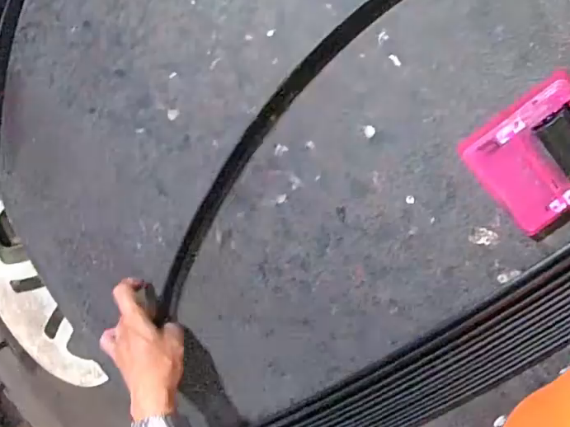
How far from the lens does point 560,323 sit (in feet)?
1.34

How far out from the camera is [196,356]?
624 mm

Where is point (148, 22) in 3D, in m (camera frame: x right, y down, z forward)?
(-0.170, -0.196, 0.536)

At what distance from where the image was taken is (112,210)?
24.67 inches

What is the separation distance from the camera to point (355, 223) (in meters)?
0.48

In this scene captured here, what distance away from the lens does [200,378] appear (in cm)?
62.7

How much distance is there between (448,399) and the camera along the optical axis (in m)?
0.49

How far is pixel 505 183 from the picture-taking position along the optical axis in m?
0.38

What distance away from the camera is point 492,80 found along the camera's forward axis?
387mm

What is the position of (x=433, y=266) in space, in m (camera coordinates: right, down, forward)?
(0.135, 0.050, 0.456)

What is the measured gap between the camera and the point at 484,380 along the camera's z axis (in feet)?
1.52
